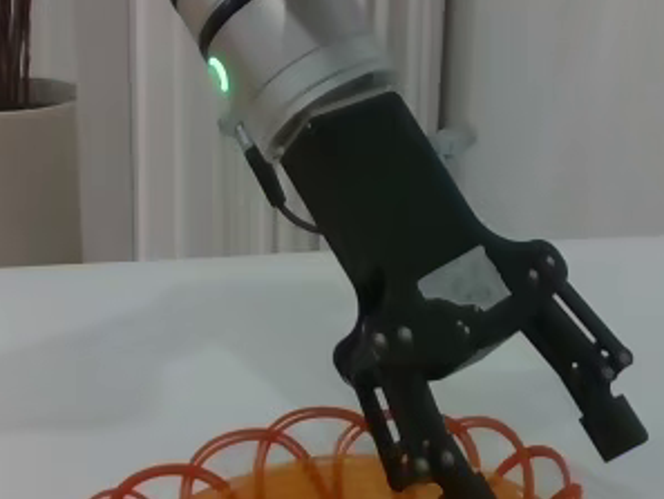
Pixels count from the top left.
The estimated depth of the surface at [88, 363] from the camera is 64.7 cm.
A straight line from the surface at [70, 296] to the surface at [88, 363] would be 10.0 cm long.
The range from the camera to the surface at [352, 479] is 47.9 cm.
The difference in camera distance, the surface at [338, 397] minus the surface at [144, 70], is -123.8 cm.
